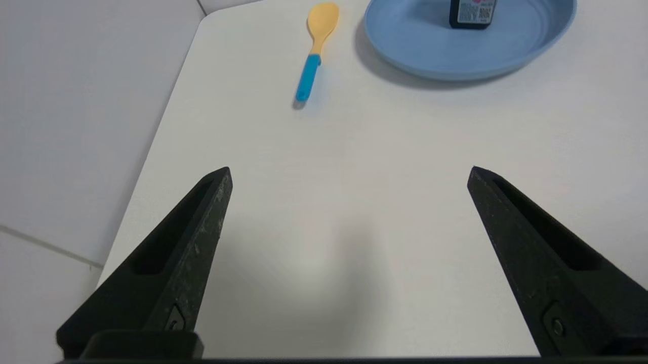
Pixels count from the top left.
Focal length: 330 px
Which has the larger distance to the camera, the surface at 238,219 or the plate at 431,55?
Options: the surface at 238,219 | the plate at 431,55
the plate at 431,55
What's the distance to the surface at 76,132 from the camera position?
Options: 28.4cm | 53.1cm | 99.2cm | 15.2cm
28.4cm
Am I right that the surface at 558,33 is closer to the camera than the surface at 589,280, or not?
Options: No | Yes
No
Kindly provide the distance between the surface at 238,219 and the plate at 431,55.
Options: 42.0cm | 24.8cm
24.8cm
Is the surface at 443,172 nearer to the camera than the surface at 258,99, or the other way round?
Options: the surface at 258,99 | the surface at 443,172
the surface at 443,172
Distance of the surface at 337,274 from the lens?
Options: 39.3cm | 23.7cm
23.7cm
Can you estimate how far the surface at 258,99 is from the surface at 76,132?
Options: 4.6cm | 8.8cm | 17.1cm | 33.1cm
17.1cm
